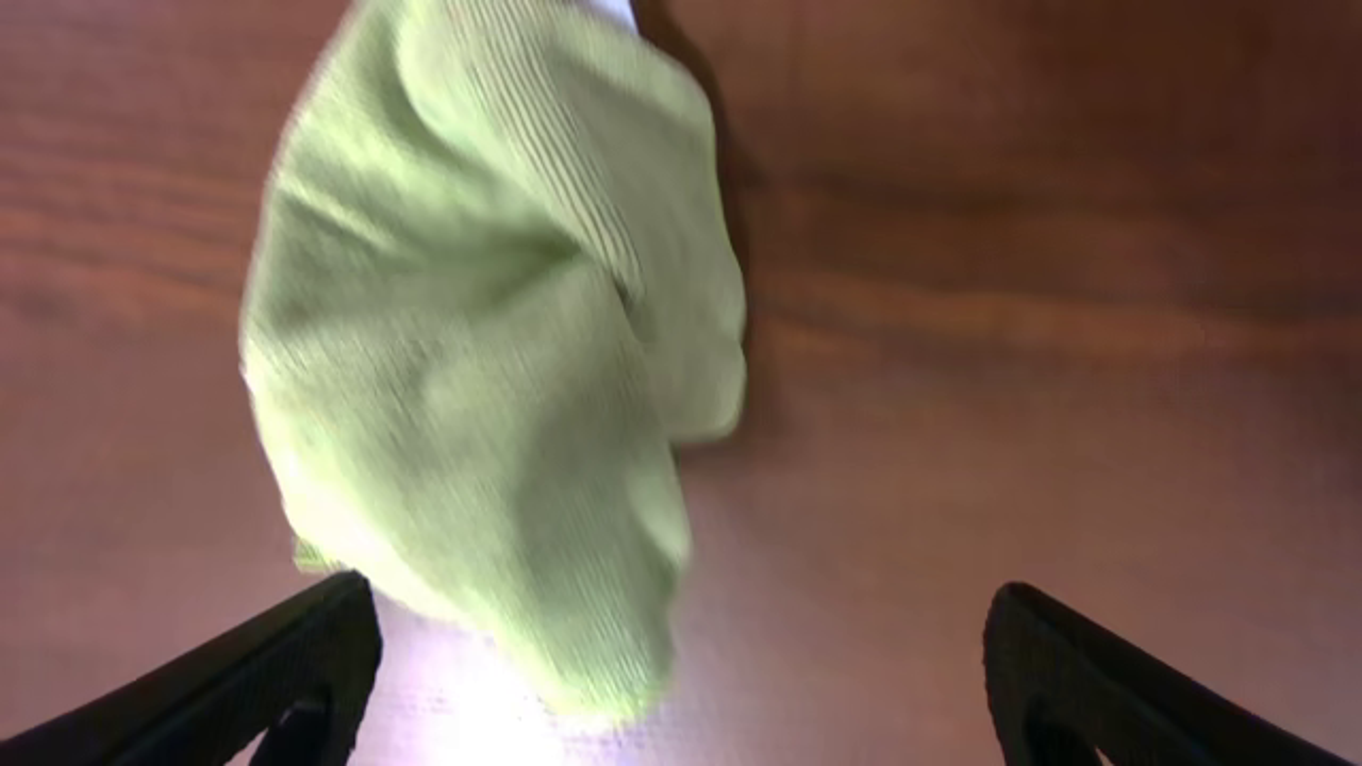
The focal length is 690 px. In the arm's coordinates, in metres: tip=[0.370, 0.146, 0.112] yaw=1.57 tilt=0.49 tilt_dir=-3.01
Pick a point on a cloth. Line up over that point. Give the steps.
Cloth: at (513, 213)
Where the gripper would land: (702, 513)
Gap right in the image ≈ -0.053 m
Gap up in the image ≈ 0.087 m
Image right, in the arm's axes = (cos(yaw), sin(yaw)) = (cos(1.57), sin(1.57)) = (0.001, 1.000)
Image up, in the arm's axes = (-sin(yaw), cos(yaw)) = (-1.000, 0.001)
Move = gap right · image right + gap up · image up = -0.053 · (0.001, 1.000) + 0.087 · (-1.000, 0.001) = (-0.087, -0.053) m
Goal = tip + move = (0.370, 0.146) + (-0.087, -0.053) = (0.283, 0.093) m
Distance to move = √((-0.087)² + (-0.053)²) = 0.102 m
Lined up already (within 0.02 m)? 0.102 ≥ 0.02, so no
